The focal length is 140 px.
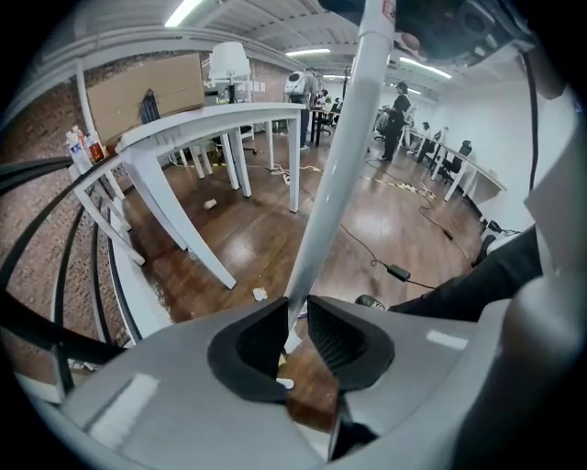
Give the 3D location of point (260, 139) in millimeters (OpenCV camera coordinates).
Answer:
(-885, -2372, 3167)

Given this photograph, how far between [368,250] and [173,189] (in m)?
2.28

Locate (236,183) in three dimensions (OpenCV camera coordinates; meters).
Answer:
(-0.603, -0.492, 1.340)

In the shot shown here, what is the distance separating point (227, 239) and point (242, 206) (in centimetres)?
38.3

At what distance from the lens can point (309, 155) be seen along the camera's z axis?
2.19m

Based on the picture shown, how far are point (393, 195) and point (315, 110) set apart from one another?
2.11 metres

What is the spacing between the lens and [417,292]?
2.153 ft

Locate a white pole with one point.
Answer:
(335, 166)

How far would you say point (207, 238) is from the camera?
3.044 ft

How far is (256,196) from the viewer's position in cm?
128.5

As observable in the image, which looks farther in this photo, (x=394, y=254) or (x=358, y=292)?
(x=394, y=254)

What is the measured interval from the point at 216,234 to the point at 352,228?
40.64 inches

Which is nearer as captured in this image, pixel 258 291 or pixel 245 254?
pixel 258 291

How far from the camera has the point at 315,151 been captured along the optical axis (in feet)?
7.95

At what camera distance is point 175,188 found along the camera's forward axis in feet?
4.80

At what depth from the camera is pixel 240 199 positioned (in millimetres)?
1254

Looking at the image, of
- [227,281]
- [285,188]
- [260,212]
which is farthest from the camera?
[285,188]

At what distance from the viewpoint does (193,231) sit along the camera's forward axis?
38.1 centimetres
